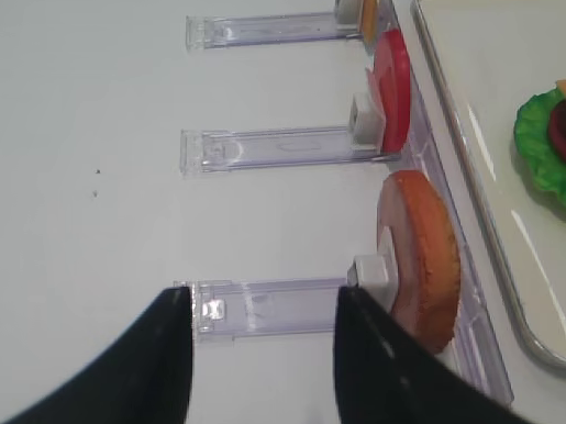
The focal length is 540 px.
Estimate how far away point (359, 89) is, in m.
0.435
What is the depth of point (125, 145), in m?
0.409
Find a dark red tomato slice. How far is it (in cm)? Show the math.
Position in the image: (388, 80)
Edges: (389, 31), (389, 152)
Apparent span = 152 - 31 = 121 px
Real span ≈ 7.8 cm
Distance = focal length · real span / apparent span = 540 · 7.8 / 121 = 34.8 cm
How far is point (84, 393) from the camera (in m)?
0.076
